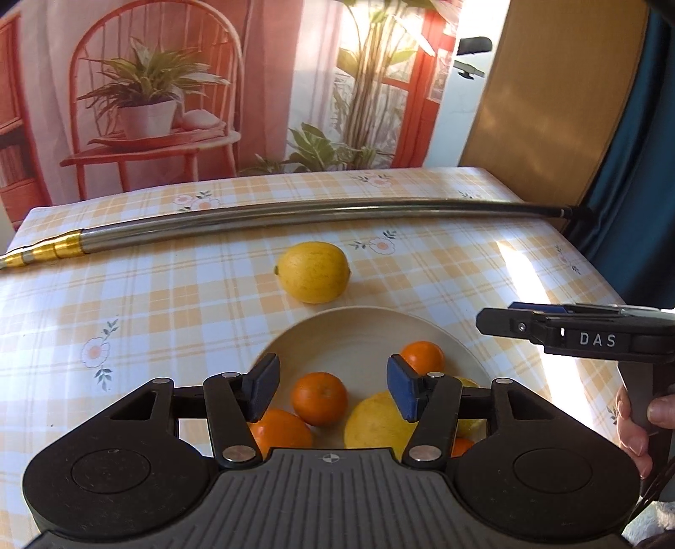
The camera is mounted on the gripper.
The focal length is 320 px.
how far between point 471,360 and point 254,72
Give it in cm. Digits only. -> 66.6
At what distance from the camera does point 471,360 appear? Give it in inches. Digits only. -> 9.4
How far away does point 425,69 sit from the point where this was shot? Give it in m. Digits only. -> 0.613
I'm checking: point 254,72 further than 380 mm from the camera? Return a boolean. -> true
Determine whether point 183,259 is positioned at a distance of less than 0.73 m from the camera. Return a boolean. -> true
